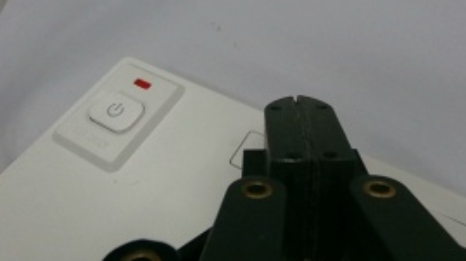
How wide is the power button, for grasping purposes, in centimeters? 1.3 cm.
I want to know how far the power strip seen at (119, 178) is from the power button seen at (114, 109). I need it in centimeters. 2.6 cm.
